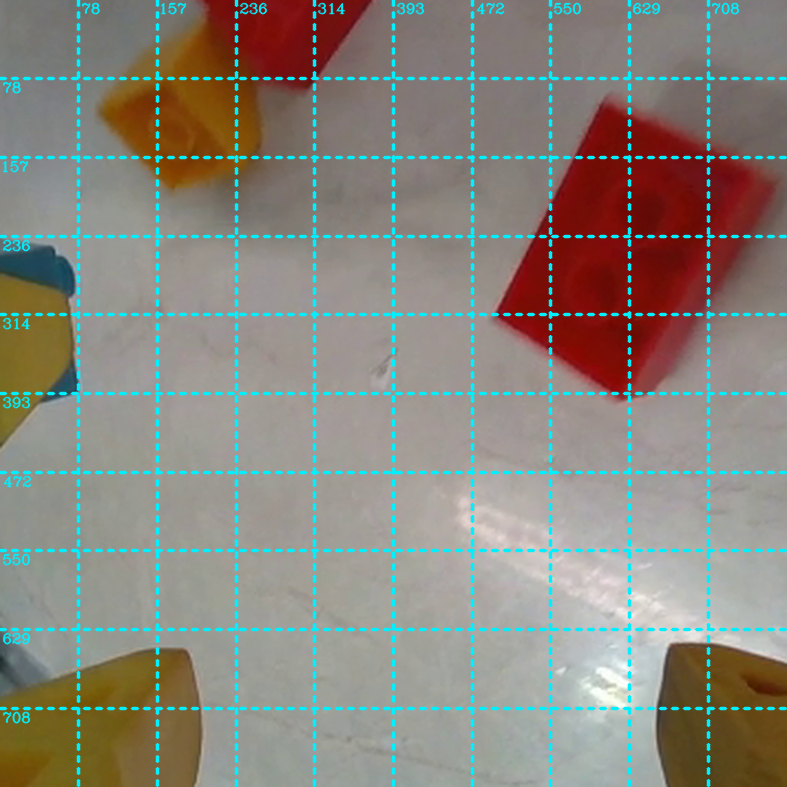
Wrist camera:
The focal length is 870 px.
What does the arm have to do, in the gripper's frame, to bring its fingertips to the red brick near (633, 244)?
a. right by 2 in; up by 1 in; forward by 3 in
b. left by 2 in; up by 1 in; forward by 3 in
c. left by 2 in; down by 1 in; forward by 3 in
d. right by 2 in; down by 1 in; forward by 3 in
a. right by 2 in; up by 1 in; forward by 3 in
